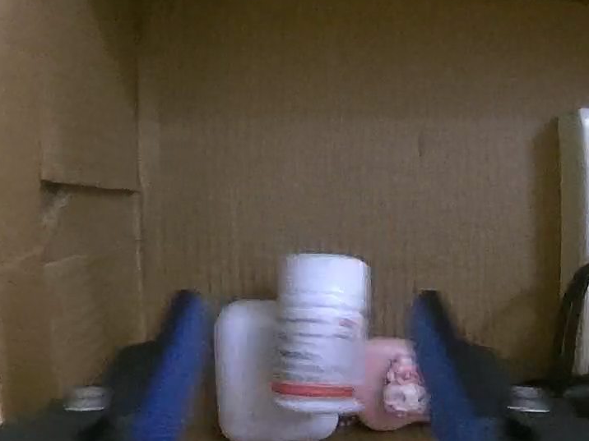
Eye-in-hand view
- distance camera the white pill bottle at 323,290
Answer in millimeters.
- Around 143 mm.
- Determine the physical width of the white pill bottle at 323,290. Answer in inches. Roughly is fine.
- Around 1 in.
